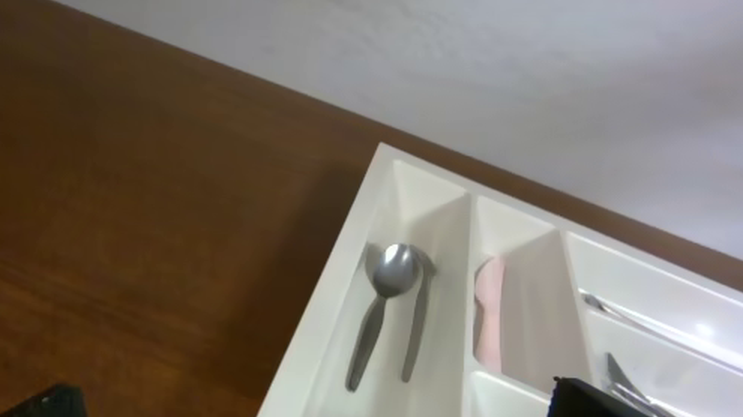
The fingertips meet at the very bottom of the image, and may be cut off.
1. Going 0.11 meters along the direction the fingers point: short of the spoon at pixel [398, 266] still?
yes
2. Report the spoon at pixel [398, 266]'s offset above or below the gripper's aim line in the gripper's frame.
down by 0.106 meters
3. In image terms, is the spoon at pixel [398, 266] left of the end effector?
no
